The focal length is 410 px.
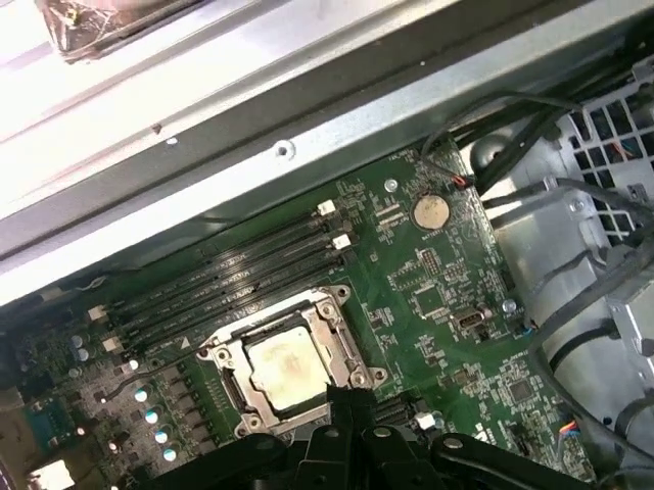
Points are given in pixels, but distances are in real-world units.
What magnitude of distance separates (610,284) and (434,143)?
11.3 cm

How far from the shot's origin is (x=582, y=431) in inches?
10.14

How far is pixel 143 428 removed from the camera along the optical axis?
0.258 metres

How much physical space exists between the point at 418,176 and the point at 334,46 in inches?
4.04

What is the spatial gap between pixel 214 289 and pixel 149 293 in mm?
41

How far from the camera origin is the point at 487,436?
0.250 metres

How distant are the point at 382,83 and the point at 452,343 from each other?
0.194 m

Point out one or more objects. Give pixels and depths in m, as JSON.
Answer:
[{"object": "motherboard", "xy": [438, 275], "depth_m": 0.244}]

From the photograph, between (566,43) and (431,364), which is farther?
(431,364)

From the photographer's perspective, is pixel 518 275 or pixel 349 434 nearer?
pixel 349 434

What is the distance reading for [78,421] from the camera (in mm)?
259

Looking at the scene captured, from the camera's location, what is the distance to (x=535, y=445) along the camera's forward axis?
0.819ft

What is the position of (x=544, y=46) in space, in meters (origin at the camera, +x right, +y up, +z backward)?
(0.049, 0.046, -0.089)

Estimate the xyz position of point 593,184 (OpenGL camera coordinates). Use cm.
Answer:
(15.7, 3.9, -23.6)

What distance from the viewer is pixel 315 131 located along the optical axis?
0.092 metres

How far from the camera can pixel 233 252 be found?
0.806ft

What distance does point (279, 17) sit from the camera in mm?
259

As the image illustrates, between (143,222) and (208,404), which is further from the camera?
(208,404)
